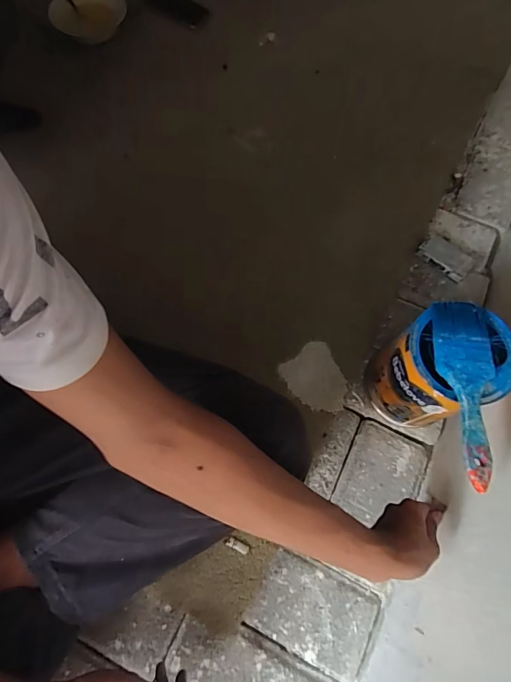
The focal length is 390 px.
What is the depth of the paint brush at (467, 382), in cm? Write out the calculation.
Edges: (452, 302), (485, 491)
True size across the line of sight ≈ 21.1 cm
Size in pixels = √((485 − 452)² + (491 − 302)²) = 192 px
Distance = focal length × true size / size in pixels = 390 × 21.1 / 192 = 42.9 cm
